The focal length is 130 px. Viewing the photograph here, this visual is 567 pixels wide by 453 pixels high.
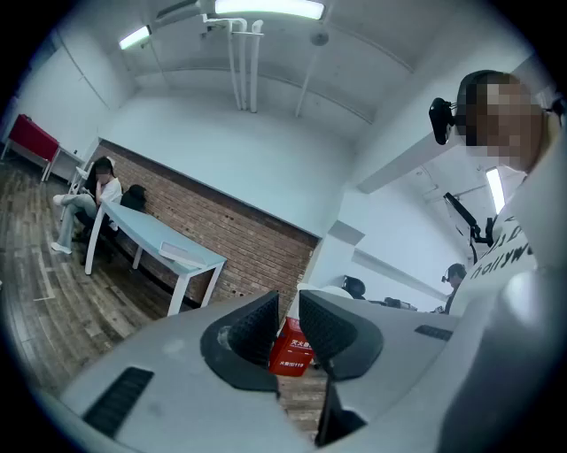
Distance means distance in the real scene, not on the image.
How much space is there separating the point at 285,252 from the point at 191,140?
2017 mm

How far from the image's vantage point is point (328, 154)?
174.8 cm

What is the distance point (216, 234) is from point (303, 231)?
1.06 m

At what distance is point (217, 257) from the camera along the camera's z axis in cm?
128.8

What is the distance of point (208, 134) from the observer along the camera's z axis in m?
1.49

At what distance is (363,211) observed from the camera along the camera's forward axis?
1450 millimetres

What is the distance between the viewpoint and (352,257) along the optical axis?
165.6 cm

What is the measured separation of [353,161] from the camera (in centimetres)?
178.0

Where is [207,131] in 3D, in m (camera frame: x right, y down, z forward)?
(-1.121, -1.365, 1.497)

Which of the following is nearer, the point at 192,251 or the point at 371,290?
the point at 192,251

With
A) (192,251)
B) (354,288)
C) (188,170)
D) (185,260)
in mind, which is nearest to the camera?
(185,260)

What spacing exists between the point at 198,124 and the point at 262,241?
6.558 ft

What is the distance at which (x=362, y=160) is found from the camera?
152.7 cm

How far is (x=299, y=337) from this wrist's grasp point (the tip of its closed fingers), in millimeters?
1234

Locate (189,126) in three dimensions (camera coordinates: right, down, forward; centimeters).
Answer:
(-146.6, -152.6, 145.8)

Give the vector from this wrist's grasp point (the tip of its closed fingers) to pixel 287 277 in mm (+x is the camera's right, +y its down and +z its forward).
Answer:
(0, 552, 1444)

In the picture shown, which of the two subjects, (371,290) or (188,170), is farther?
(371,290)

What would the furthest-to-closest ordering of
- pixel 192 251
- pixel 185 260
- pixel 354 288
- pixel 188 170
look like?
pixel 188 170, pixel 354 288, pixel 192 251, pixel 185 260

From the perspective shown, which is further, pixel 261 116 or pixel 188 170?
pixel 261 116

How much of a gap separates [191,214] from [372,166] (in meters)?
2.20

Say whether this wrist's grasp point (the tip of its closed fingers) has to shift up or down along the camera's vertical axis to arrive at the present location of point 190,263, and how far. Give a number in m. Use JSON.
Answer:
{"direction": "down", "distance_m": 0.172}

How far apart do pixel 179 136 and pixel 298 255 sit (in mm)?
2390

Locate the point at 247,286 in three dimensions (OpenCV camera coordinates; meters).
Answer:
(-0.459, 0.694, 1.462)

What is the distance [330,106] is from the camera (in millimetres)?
1496

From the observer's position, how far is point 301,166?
5.382ft

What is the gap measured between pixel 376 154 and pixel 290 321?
199.5cm

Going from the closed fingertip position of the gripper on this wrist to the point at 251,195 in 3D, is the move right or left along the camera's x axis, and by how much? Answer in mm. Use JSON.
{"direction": "left", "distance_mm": 416}
